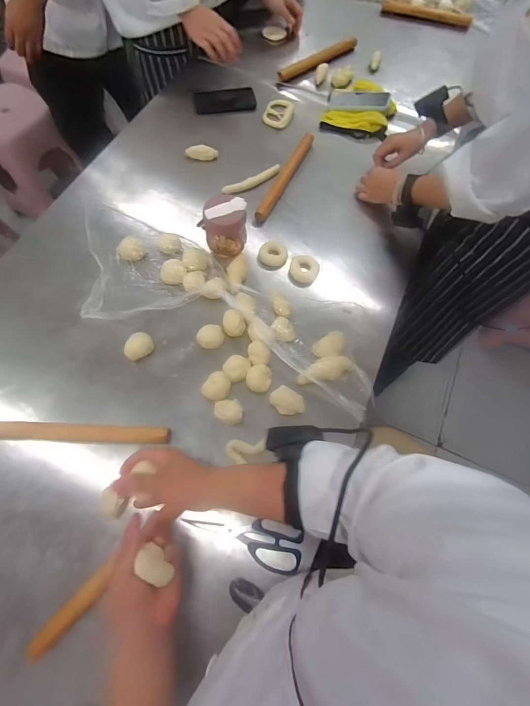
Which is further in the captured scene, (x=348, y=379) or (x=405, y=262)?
(x=405, y=262)

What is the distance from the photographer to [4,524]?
54.1cm

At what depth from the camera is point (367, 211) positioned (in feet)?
2.766

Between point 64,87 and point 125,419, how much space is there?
137.9cm

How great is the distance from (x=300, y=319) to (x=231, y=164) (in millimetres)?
480

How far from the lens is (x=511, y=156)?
0.499 metres

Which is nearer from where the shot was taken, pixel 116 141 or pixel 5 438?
pixel 5 438

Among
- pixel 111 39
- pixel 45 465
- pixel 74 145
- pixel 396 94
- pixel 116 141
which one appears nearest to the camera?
pixel 45 465

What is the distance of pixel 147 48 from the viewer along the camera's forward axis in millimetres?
979

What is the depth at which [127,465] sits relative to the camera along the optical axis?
18.17 inches

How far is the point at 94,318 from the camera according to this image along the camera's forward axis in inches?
26.88

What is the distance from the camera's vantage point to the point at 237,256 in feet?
2.467

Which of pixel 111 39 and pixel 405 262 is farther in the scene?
pixel 111 39

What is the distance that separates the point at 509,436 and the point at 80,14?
7.058 feet

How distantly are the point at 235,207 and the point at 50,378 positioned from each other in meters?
0.462

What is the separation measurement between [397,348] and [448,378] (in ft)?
1.978

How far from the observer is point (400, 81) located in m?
1.051

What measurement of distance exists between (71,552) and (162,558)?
7.69 inches

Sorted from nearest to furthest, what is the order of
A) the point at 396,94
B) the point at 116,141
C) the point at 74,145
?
the point at 116,141
the point at 396,94
the point at 74,145

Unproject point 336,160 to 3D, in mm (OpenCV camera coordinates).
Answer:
(182, -492, 913)

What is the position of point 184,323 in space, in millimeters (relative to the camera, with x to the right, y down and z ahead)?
(-155, -58, 692)

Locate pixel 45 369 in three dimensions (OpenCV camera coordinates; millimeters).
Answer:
(-402, 31, 654)

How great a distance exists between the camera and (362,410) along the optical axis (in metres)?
0.626
